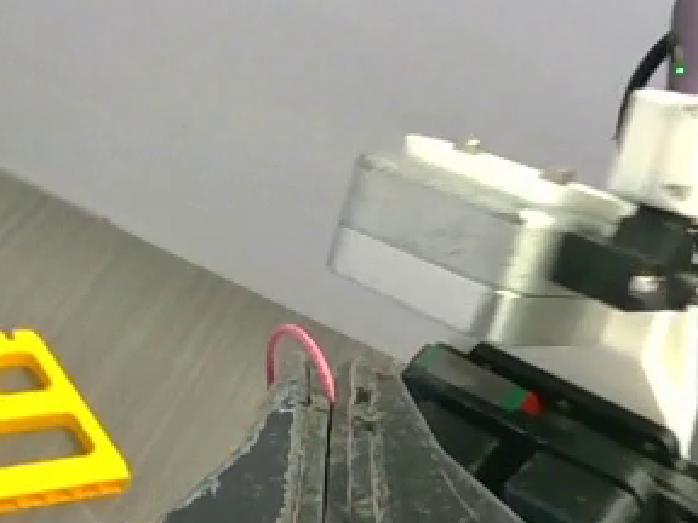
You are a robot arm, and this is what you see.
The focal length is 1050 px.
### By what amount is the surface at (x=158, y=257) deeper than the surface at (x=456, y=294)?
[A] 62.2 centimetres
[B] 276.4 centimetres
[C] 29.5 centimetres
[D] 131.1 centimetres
A

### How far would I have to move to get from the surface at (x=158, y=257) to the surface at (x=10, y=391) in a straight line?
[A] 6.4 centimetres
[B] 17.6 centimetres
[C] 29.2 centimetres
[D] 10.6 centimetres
B

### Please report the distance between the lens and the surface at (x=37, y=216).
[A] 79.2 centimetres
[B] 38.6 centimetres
A

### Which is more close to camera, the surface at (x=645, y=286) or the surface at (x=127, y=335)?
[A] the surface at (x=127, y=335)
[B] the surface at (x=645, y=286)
B

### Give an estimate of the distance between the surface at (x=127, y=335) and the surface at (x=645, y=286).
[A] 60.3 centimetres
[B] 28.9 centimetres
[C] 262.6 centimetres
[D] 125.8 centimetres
A

